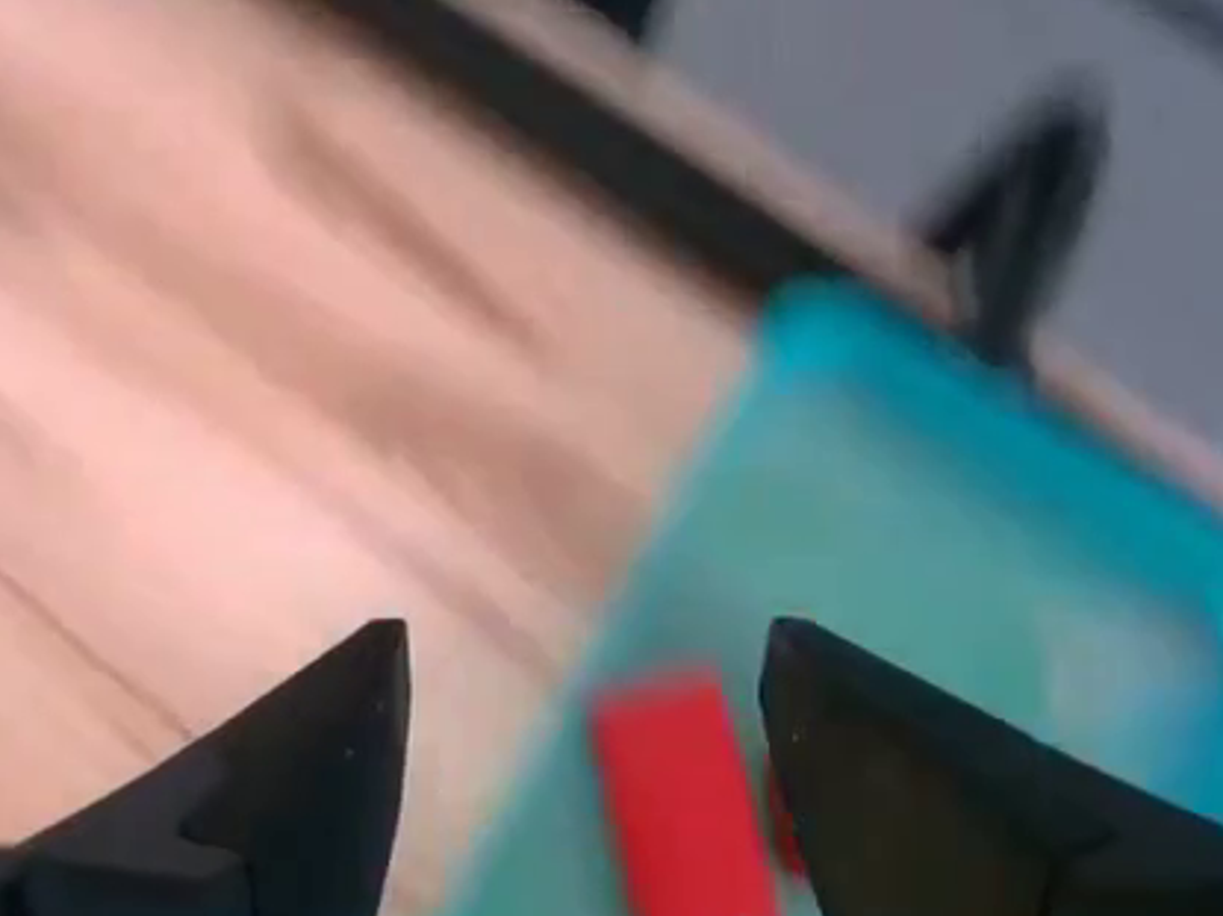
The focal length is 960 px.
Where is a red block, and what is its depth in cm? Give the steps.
Pixel: (682, 814)
Edges: (615, 837), (753, 804)
Span in the image = √((753 − 615)² + (837 − 804)²) = 142 px
Physical span ≈ 3.2 cm
Depth = focal length × physical span ÷ span in the image = 960 × 3.2 ÷ 142 = 21.6 cm
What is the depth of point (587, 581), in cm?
24.0
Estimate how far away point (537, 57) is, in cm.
26.7
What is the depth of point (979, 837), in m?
0.07
